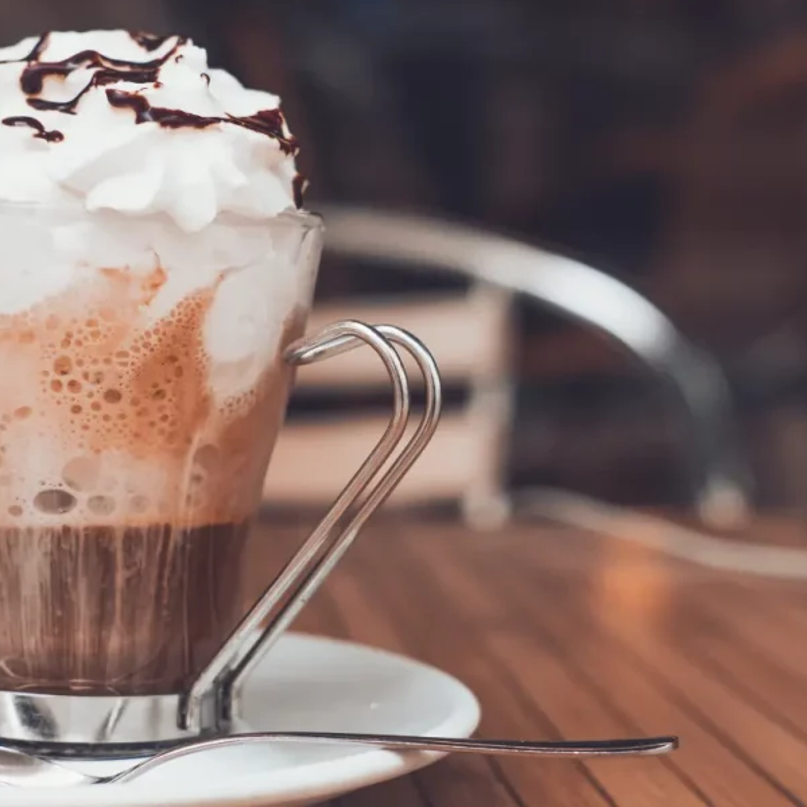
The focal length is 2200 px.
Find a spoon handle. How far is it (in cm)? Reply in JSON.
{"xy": [416, 744], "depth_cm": 38.0}
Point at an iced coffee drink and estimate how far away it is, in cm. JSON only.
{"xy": [80, 344], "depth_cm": 40.6}
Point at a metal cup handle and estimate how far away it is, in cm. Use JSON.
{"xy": [332, 526], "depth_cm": 41.0}
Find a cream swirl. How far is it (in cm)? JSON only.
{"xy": [61, 135], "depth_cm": 40.6}
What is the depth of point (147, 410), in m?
0.414
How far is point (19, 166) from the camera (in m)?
0.407
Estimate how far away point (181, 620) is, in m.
0.429
